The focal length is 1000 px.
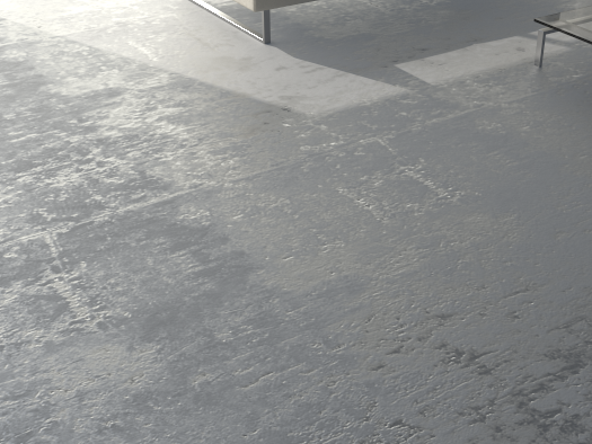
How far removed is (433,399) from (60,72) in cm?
237

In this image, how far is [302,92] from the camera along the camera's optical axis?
3.88m

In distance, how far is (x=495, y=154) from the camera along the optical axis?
341cm

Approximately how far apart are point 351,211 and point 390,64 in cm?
126

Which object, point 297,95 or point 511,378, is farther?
point 297,95

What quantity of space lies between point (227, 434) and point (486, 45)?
8.70 ft

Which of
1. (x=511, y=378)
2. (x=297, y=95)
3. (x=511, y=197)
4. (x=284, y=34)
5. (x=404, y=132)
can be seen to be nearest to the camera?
(x=511, y=378)

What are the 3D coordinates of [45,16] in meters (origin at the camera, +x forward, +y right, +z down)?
(4.64, -1.13, -0.94)

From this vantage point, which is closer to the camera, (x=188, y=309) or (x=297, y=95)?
(x=188, y=309)

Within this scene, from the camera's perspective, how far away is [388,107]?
12.3 ft

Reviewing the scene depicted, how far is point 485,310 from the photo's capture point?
2608 mm

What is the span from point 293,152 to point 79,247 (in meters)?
0.86

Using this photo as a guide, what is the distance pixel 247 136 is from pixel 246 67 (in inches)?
26.3

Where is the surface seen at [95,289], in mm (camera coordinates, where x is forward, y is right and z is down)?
(2715, -533, 179)

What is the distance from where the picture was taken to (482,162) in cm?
336

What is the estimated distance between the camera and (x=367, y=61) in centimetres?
417

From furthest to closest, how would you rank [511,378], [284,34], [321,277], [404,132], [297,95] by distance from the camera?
1. [284,34]
2. [297,95]
3. [404,132]
4. [321,277]
5. [511,378]

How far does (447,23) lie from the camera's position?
181 inches

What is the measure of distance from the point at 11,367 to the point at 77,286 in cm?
36

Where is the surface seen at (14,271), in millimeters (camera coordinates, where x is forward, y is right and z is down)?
(2796, -766, 134)

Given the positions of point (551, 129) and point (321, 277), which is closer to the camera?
point (321, 277)

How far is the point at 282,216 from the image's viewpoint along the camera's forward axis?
3045 mm

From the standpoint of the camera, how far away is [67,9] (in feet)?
15.5
